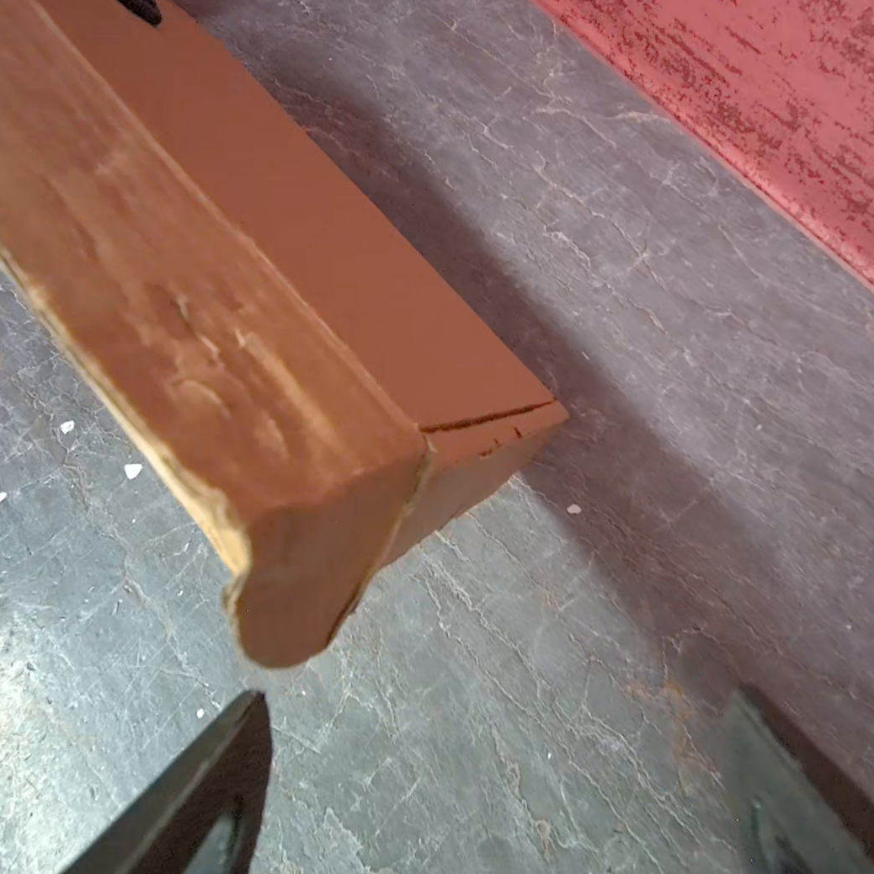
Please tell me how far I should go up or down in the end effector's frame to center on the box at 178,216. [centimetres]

up 6.9

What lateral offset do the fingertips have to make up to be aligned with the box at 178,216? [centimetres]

left 5.5

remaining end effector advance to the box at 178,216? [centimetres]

4.7

